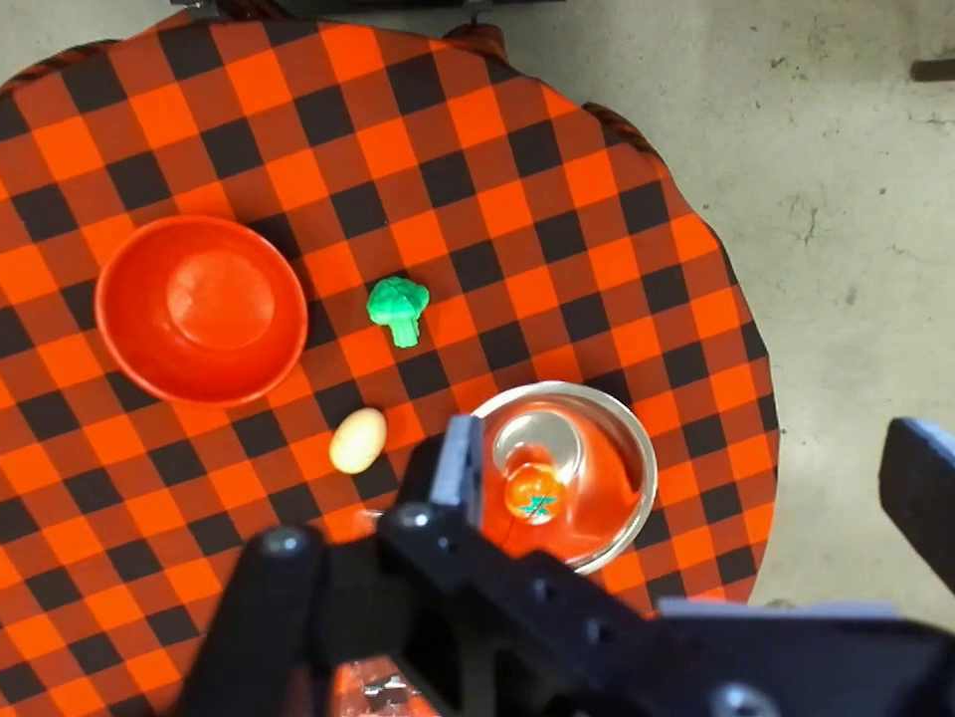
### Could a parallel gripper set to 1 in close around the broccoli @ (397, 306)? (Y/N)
N

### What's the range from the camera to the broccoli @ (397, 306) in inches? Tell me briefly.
I'd say 23.7 in.

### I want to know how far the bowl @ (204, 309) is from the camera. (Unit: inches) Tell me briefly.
Roughly 25.1 in.

